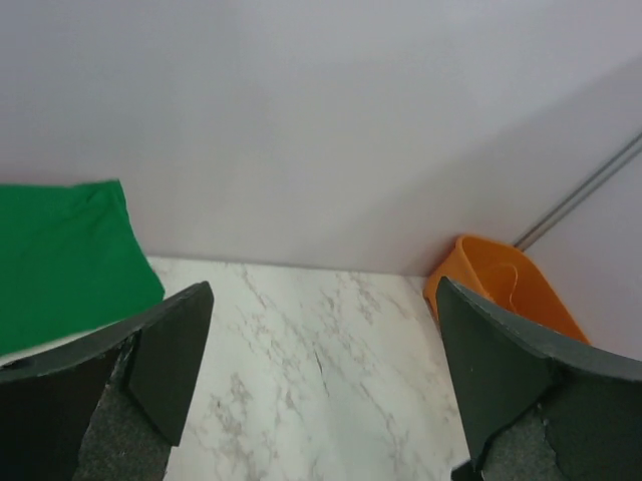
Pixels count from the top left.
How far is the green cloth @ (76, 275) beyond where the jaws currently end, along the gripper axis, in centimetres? For the fingertips to be even with the green cloth @ (76, 275), the arm must advance 15.0 centimetres.
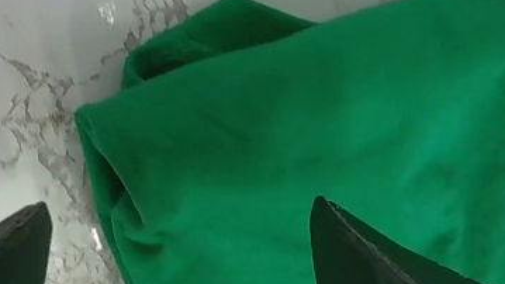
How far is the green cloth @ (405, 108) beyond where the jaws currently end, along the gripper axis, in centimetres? For the fingertips to be even with the green cloth @ (405, 108), the arm must advance 3.1 centimetres.
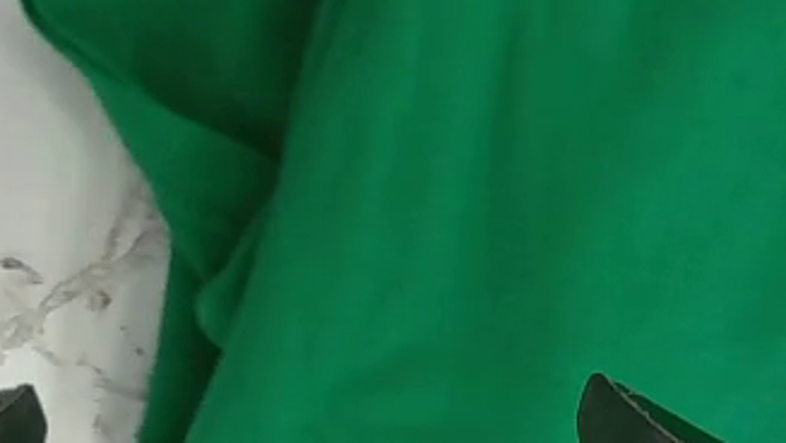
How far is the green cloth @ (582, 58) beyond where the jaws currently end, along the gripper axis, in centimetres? For the fingertips to be even with the green cloth @ (582, 58), the arm must advance 9.0 centimetres.
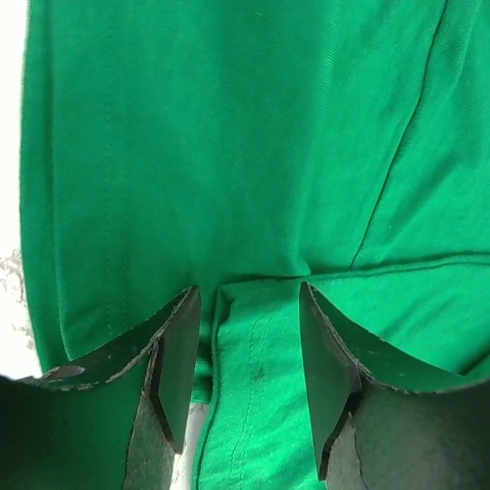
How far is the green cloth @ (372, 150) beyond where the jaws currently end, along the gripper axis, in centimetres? For the fingertips to be even with the green cloth @ (372, 150), the arm must advance 4.8 centimetres.
